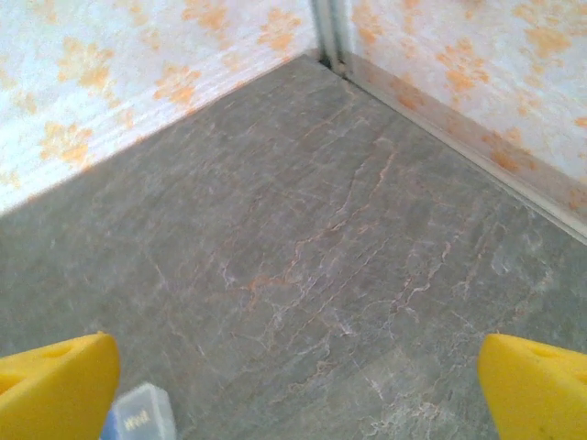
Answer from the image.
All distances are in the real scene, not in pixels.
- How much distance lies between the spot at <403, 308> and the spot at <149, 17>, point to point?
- about 37.5cm
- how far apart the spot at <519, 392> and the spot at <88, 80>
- about 44.4cm
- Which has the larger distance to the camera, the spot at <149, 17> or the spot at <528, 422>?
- the spot at <149, 17>
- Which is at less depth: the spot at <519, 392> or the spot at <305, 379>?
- the spot at <519, 392>
